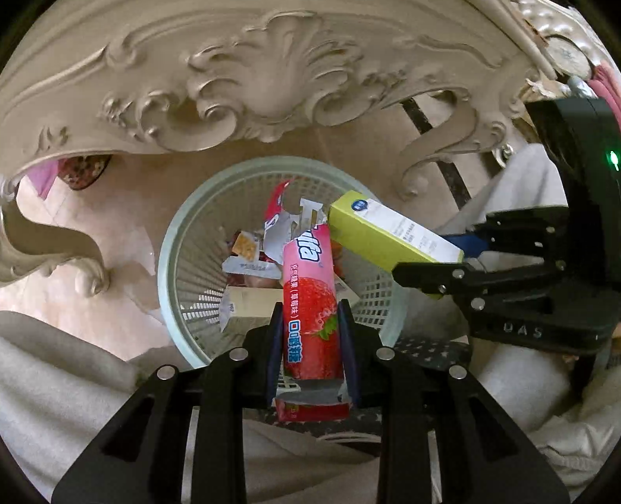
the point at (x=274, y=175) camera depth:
9.9 in
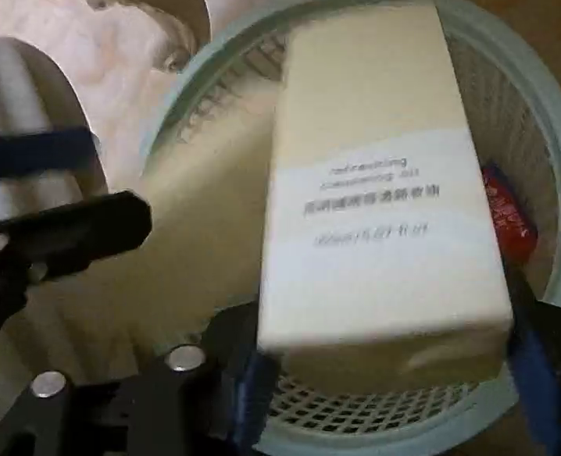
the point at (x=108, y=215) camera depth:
5.0 in
